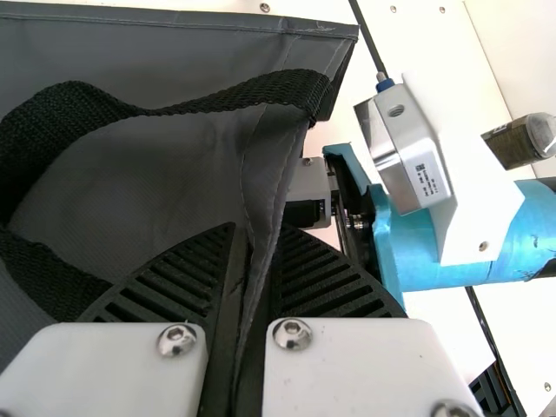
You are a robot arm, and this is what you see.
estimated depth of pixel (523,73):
26 in
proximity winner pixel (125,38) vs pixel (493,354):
pixel (125,38)
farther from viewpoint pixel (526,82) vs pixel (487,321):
pixel (526,82)
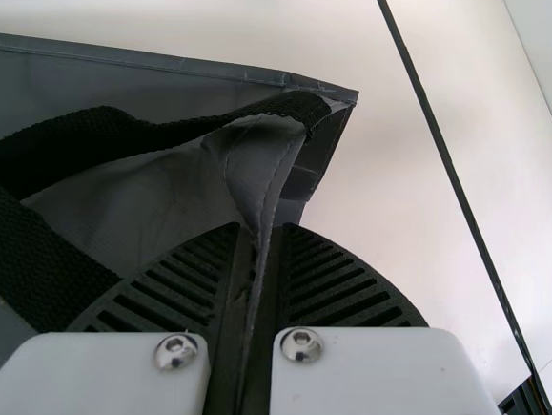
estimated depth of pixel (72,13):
13 in
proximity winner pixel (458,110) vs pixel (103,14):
pixel (103,14)
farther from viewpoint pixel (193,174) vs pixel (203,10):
pixel (203,10)
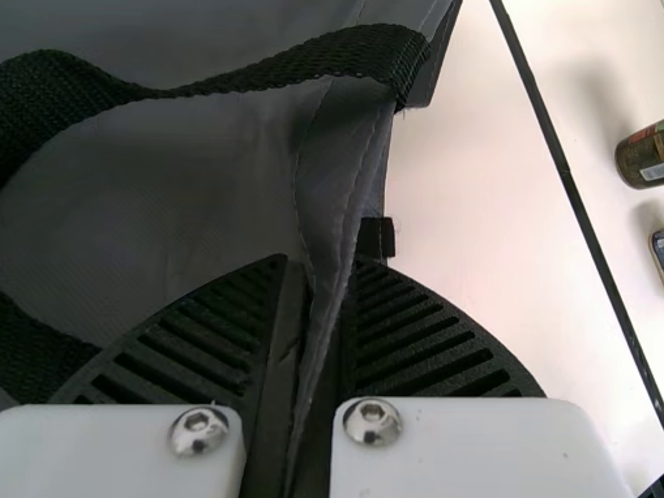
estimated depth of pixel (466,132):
19 in
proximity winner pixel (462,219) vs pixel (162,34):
pixel (162,34)
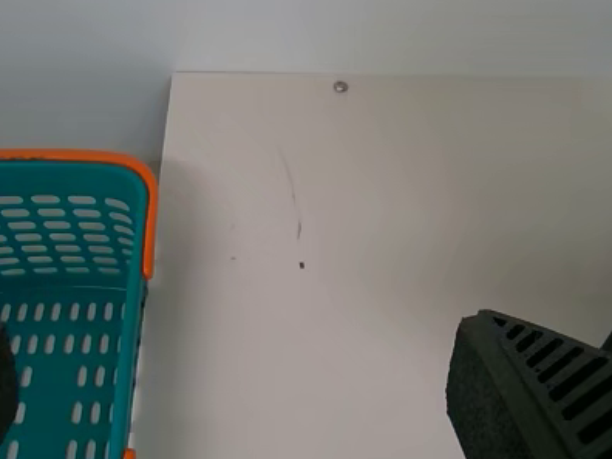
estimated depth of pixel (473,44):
24 in
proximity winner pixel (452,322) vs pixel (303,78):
pixel (452,322)
